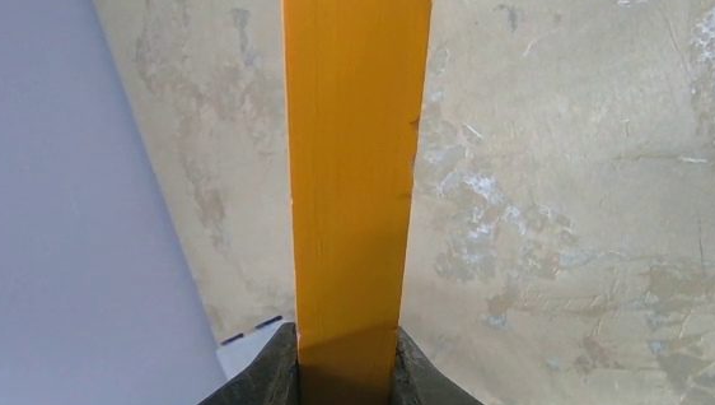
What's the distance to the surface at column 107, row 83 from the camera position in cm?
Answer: 82
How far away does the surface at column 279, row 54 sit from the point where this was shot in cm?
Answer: 51
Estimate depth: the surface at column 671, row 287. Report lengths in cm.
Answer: 30
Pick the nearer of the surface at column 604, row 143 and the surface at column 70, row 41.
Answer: surface at column 604, row 143
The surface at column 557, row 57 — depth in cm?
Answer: 32
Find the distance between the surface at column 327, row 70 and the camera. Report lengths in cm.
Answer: 8
